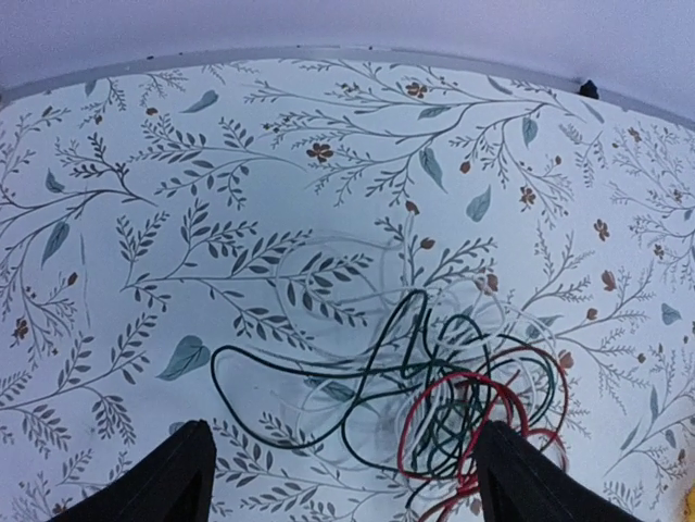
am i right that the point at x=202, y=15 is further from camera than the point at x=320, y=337 Yes.
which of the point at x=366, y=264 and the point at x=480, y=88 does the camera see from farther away The point at x=480, y=88.
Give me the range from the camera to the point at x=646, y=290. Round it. Approx. 0.22 m.
